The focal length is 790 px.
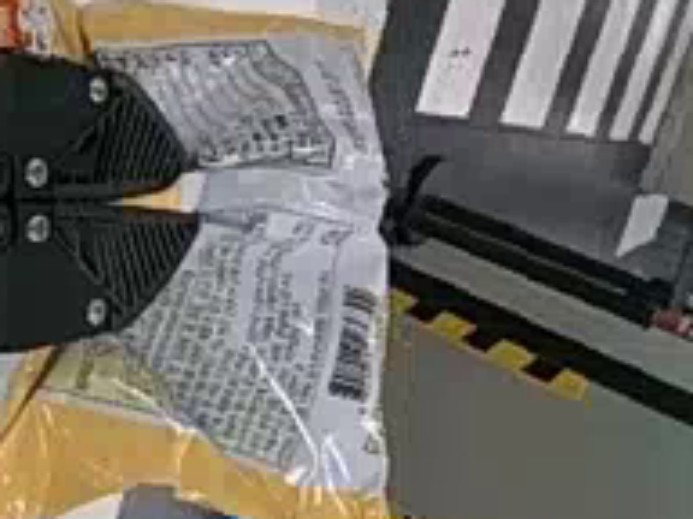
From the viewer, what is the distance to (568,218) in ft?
14.869

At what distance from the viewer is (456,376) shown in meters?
2.208

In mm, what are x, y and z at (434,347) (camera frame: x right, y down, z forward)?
(257, 248, 2236)

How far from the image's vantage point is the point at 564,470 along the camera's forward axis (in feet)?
6.795

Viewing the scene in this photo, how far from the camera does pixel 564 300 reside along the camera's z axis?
2382 millimetres

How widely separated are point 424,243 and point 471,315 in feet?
4.567

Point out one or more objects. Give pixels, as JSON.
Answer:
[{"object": "bag", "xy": [276, 344]}]

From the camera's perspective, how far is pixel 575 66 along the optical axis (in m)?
3.504

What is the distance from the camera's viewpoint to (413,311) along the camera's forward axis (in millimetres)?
2265

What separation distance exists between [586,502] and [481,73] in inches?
56.72

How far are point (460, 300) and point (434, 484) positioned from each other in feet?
3.529

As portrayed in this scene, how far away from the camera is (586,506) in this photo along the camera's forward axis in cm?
205.0

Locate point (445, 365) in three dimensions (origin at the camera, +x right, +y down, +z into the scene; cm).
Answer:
(28.5, 29.8, 222.3)

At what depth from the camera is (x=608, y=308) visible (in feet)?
6.500

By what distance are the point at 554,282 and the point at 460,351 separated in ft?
1.105
